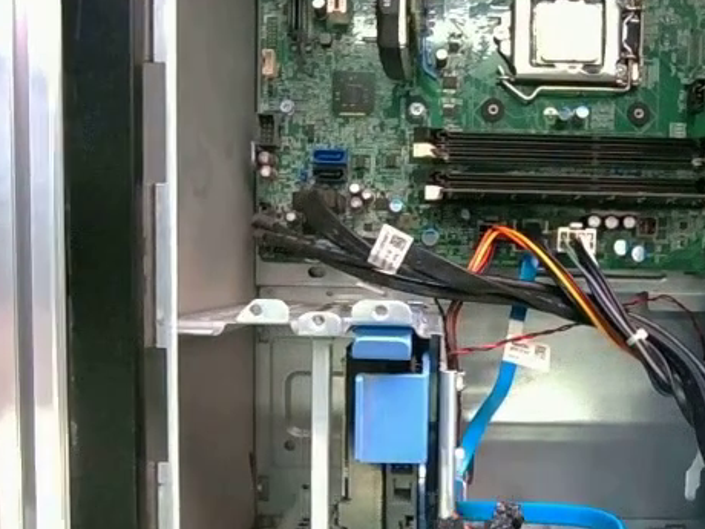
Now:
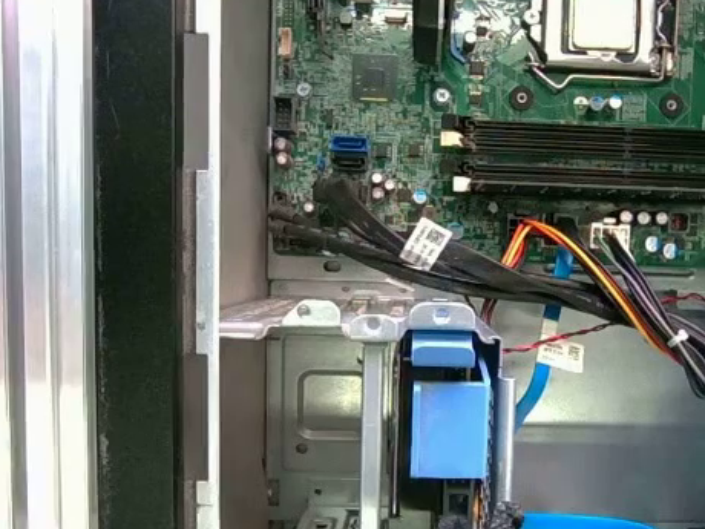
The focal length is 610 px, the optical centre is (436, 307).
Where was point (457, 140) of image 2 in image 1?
[429, 151]
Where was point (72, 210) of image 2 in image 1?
hidden
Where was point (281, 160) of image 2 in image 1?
[264, 172]
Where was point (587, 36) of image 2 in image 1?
[555, 49]
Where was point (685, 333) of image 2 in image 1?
[645, 332]
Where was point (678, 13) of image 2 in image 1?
[643, 25]
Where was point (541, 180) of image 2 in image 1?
[510, 187]
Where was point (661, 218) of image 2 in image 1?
[628, 222]
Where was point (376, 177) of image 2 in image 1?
[354, 187]
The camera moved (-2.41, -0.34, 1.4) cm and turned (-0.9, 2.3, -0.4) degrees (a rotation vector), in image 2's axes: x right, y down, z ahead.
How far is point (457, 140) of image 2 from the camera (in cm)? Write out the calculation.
Same point in image 1: (429, 151)
Lens distortion: small
Without the rotation = (429, 151) rotated by (0.9, -2.3, 0.4) degrees = (406, 140)
Shift in x = 406 − 457 = -51 px
Pixels from centre = 406 − 436 = -30 px
Depth = (focal length × move right − pixels from centre × move ahead) ÷ shift = (610 × (-2.41) − (-30) × 1.4) ÷ (-51) = (-1470.1 − (-42)) ÷ (-51) = -1428.1 ÷ (-51) = 28.0 cm
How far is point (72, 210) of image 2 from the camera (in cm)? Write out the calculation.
Same point in image 1: hidden, so can't triangulate
Depth by eye ≈ 30.8 cm
